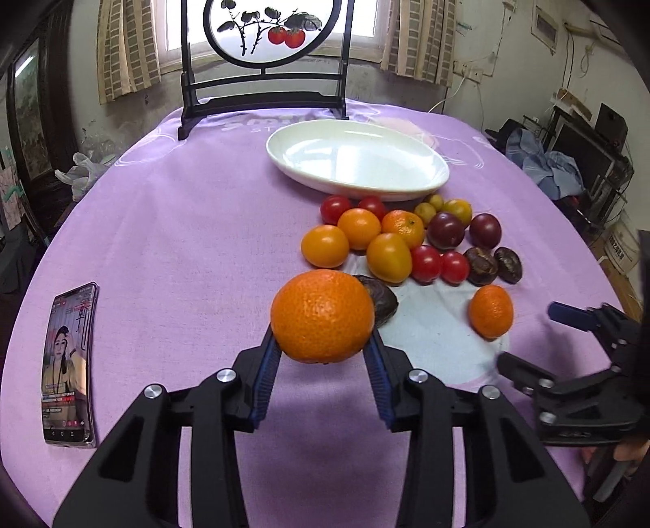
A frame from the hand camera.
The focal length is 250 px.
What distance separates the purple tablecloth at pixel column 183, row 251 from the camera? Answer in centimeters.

Approximately 20.9 centimeters

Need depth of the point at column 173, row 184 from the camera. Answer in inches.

Approximately 11.0 inches

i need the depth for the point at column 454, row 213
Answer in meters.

Approximately 0.241 meters

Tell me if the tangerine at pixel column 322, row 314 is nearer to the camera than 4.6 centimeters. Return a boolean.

False

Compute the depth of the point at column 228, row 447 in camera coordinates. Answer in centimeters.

Approximately 4.9 centimeters

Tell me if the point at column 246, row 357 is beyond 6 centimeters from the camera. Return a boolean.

True

